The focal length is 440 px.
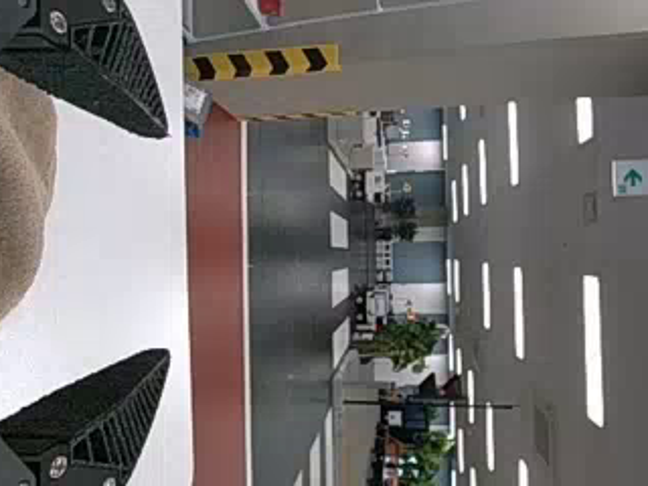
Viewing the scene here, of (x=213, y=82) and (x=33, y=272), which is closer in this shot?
(x=33, y=272)

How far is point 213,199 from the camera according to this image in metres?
2.71

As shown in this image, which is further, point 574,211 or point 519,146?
point 519,146

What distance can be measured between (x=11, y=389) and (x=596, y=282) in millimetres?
4091

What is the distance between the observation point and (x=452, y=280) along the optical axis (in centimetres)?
915.1

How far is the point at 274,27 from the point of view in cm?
206.2

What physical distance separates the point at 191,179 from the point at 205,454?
158.7 cm

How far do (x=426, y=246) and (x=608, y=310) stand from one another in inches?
241.80

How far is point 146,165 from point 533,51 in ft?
6.78

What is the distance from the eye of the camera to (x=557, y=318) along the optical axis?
14.909 feet

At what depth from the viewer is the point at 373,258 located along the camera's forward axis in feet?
32.04

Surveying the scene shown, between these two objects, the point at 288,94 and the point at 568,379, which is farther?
the point at 568,379

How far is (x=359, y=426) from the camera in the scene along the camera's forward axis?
818.6cm

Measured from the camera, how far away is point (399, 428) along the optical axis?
10.64 meters

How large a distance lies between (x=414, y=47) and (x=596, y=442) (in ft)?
11.88

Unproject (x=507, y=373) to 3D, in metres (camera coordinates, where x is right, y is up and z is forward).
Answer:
(2.850, -2.029, 6.705)

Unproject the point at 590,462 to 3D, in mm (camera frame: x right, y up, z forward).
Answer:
(2355, -1944, 3770)

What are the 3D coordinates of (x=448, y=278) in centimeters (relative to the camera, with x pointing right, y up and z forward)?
(268.0, -76.0, 934.7)

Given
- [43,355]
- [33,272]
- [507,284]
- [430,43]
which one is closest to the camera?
[33,272]

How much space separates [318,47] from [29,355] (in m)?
2.03

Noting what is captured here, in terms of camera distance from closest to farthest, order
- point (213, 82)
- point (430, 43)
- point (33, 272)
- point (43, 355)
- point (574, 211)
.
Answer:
point (33, 272) → point (43, 355) → point (430, 43) → point (213, 82) → point (574, 211)

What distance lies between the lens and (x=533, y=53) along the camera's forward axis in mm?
2025

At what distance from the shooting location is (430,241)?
9.51 meters
